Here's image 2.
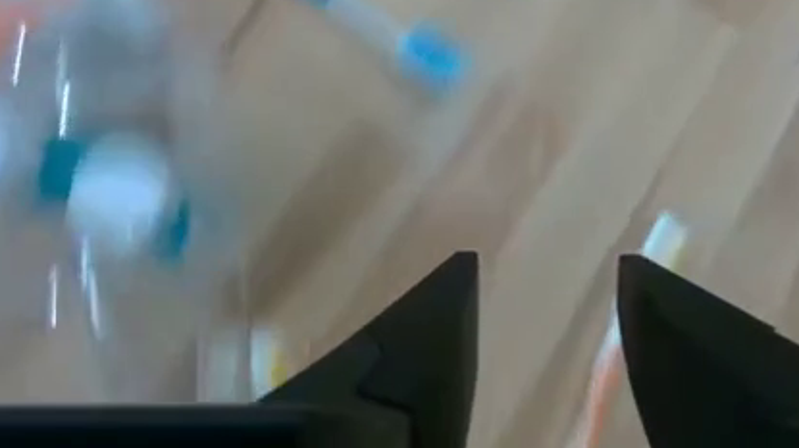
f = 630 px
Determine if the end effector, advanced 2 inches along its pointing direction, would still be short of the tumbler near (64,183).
Yep

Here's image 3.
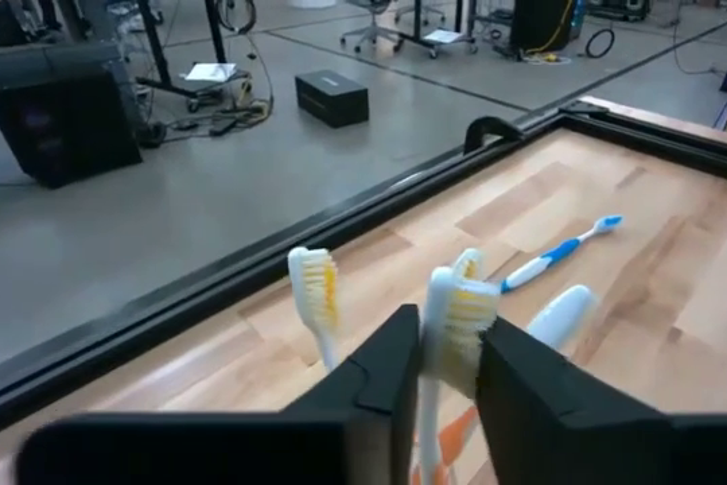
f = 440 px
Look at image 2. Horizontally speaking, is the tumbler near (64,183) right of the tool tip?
Nope

